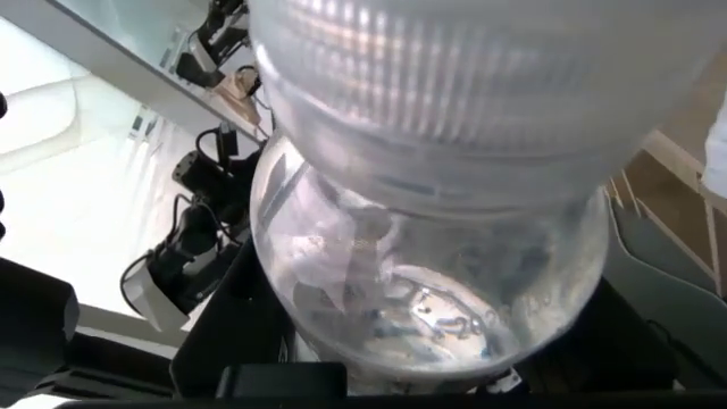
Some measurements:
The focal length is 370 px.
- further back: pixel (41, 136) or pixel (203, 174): Pixel (41, 136).
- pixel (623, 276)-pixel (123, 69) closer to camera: Pixel (623, 276).
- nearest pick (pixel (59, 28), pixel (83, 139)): Pixel (59, 28).
